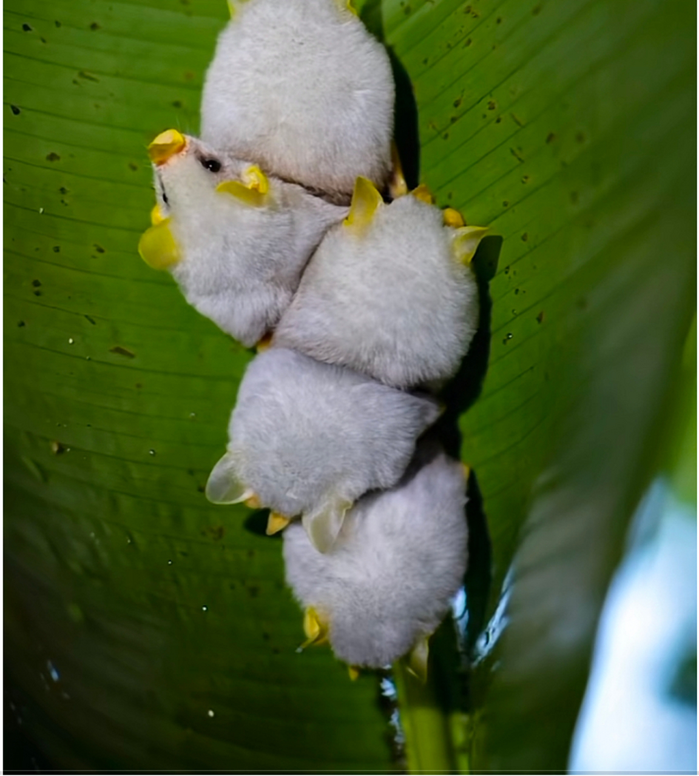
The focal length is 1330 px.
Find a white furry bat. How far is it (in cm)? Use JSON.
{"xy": [315, 441], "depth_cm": 22.0}
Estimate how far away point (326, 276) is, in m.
0.223
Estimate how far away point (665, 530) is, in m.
0.245
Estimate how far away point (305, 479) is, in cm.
22.1
